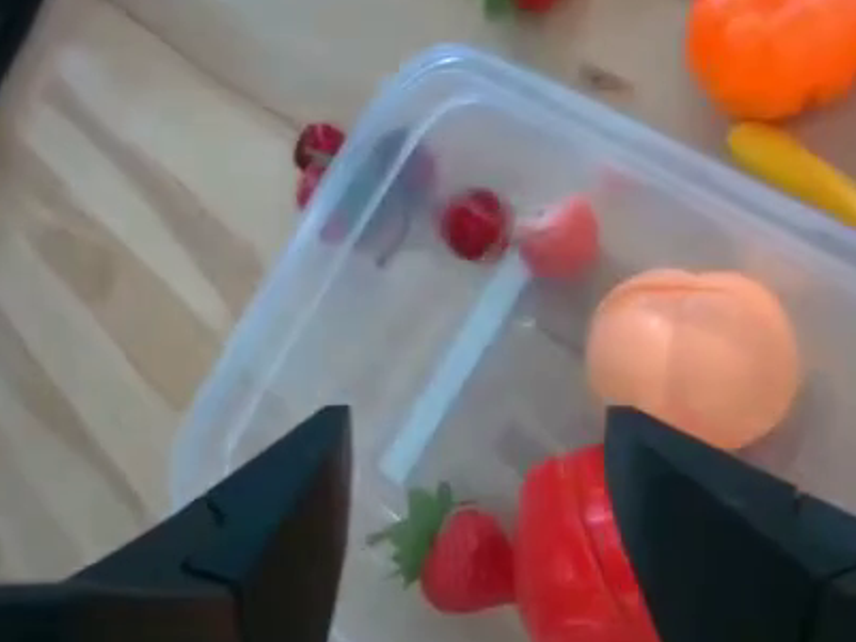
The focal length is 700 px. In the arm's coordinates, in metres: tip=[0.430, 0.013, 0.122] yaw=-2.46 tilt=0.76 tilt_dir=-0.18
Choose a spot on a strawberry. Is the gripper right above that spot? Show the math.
Strawberry: at (466, 557)
Going straight down, the gripper lands at: (679, 445)
Offset right in the image ≈ -0.058 m
Offset up in the image ≈ -0.034 m
Image right, in the arm's axes = (cos(yaw), sin(yaw)) = (cos(-2.46), sin(-2.46)) = (-0.777, -0.630)
Image up, in the arm's axes = (-sin(yaw), cos(yaw)) = (0.630, -0.777)
Move = offset right · image right + offset up · image up = -0.058 · (-0.777, -0.630) + (-0.034) · (0.630, -0.777) = (0.024, 0.063) m
Target = tip + move = (0.430, 0.013) + (0.024, 0.063) = (0.454, 0.076) m
Length of the move = √(0.024² + 0.063²) = 0.067 m
Lined up (within 0.02 m)? 0.067 ≥ 0.02, so no
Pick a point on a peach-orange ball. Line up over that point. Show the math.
Peach-orange ball: at (690, 352)
Going straight down, the gripper lands at: (679, 445)
Offset right in the image ≈ 0.015 m
Offset up in the image ≈ 0.021 m
Image right, in the arm's axes = (cos(yaw), sin(yaw)) = (cos(-2.46), sin(-2.46)) = (-0.777, -0.630)
Image up, in the arm's axes = (-sin(yaw), cos(yaw)) = (0.630, -0.777)
Move = offset right · image right + offset up · image up = 0.015 · (-0.777, -0.630) + 0.021 · (0.630, -0.777) = (0.002, -0.026) m
Target = tip + move = (0.430, 0.013) + (0.002, -0.026) = (0.432, -0.013) m
Length of the move = √(0.002² + (-0.026)²) = 0.026 m
Lined up already (within 0.02 m)? 0.026 ≥ 0.02, so no
